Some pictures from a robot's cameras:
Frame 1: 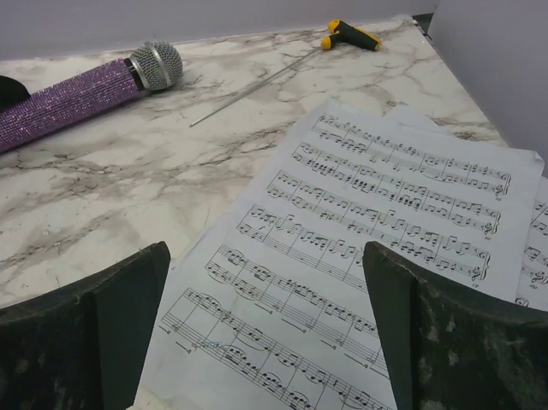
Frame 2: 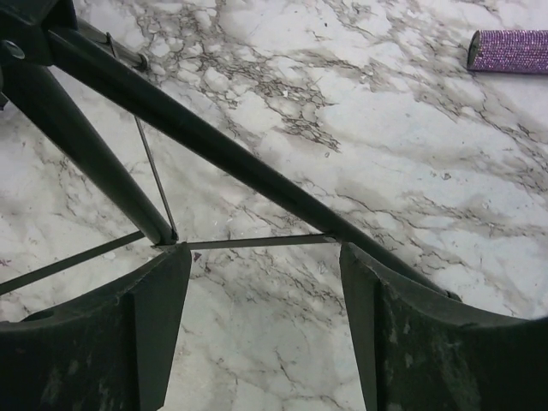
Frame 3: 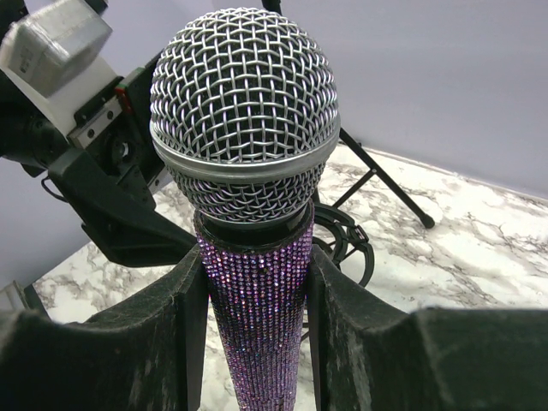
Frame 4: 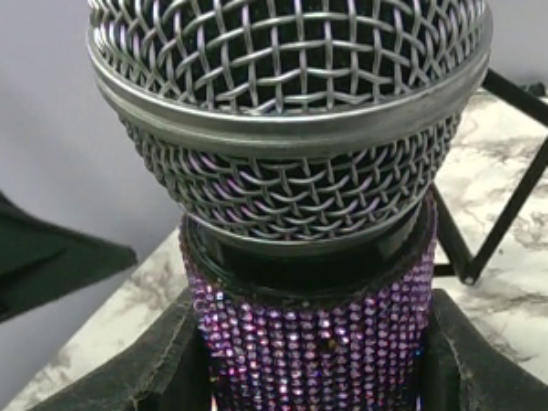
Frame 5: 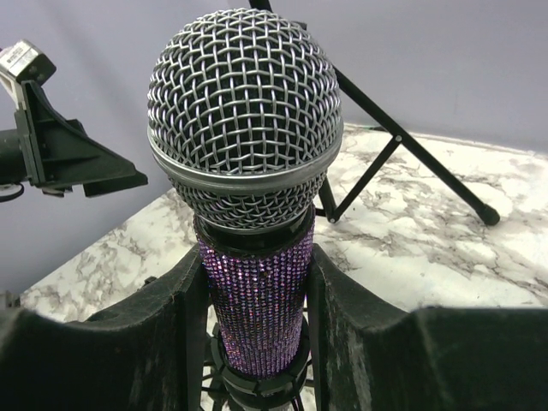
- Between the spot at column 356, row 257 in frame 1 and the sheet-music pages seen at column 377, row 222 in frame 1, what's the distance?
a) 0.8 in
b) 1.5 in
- b
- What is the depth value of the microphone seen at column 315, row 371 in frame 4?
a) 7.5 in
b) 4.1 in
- b
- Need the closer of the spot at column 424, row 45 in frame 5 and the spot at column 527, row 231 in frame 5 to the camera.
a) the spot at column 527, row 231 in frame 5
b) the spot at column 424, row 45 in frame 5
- a
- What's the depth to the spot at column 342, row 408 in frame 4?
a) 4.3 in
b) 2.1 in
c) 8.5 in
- a
